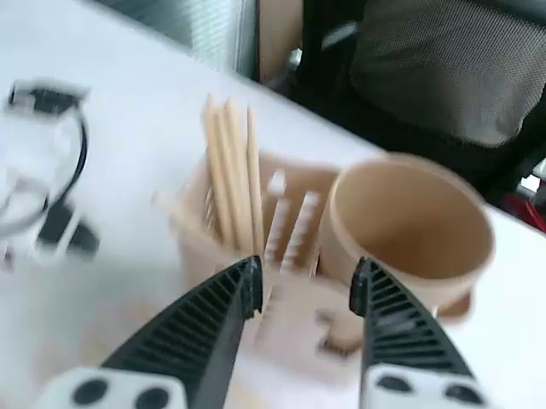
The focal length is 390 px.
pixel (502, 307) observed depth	14.0 in
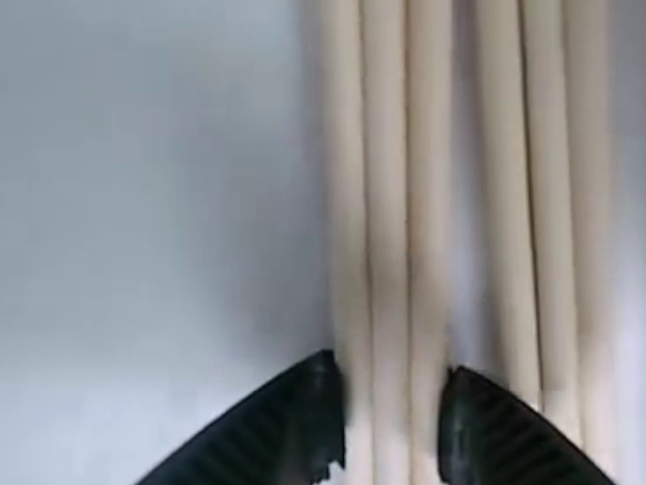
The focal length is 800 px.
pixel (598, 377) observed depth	5.4 in
